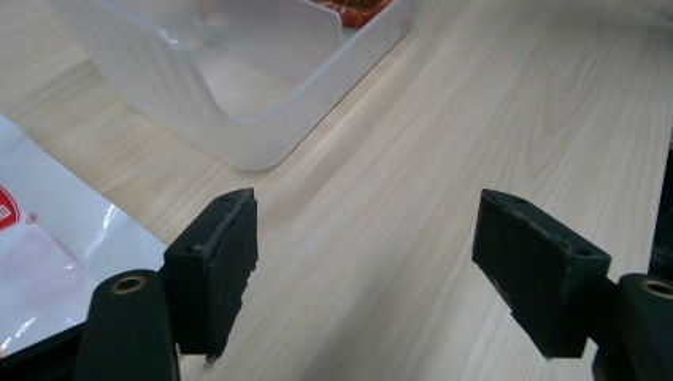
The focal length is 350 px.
<question>the spot at pixel [499, 56] or the spot at pixel [123, 169] nearer to camera</question>
<answer>The spot at pixel [123, 169]</answer>
<question>the spot at pixel [646, 50] or the spot at pixel [543, 140] nearer to camera</question>
<answer>The spot at pixel [543, 140]</answer>
<question>the spot at pixel [521, 359] or the spot at pixel [500, 26] nearer to camera</question>
<answer>The spot at pixel [521, 359]</answer>
<question>Find the depth of the spot at pixel [478, 56]. Measure in centimetres.</question>
<answer>Approximately 27.3 cm</answer>
